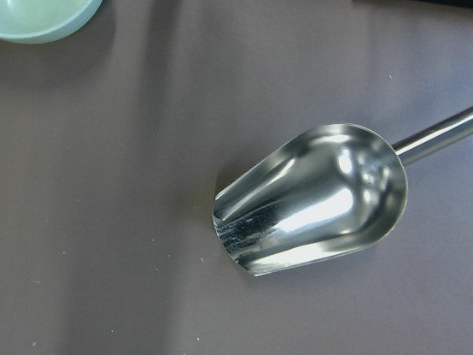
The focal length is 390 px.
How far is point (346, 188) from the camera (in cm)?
30.5
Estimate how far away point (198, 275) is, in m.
0.325
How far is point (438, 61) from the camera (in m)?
0.340
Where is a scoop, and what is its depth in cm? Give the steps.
Position in the image: (315, 202)
Edge pixels: (331, 124), (364, 248)
Size in the image = √((364 − 331)² + (248 − 124)²) = 128 px
True size ≈ 9.4 cm
Depth = focal length × true size ÷ size in the image = 390 × 9.4 ÷ 128 = 28.6 cm
